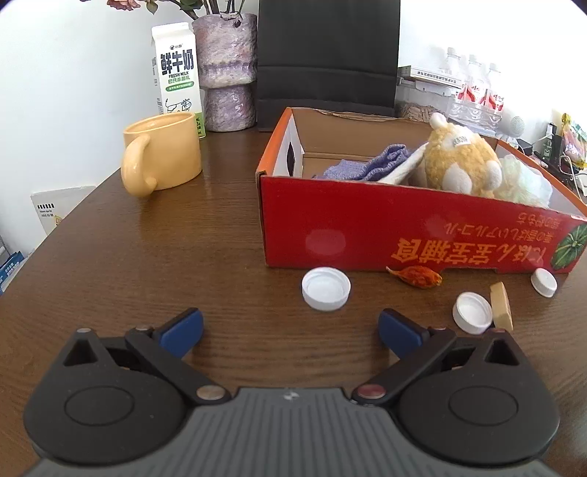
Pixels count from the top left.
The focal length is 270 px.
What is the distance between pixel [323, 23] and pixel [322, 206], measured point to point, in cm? 41.8 cm
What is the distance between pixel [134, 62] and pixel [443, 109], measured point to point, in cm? 70.2 cm
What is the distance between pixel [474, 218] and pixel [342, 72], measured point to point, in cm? 38.9 cm
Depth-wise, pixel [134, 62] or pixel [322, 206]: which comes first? pixel [322, 206]
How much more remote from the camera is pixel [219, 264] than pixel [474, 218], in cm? 4.8 cm
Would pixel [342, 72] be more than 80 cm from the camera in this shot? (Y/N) N
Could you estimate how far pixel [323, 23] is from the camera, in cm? 35.8 cm
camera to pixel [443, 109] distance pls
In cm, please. 42.9 cm
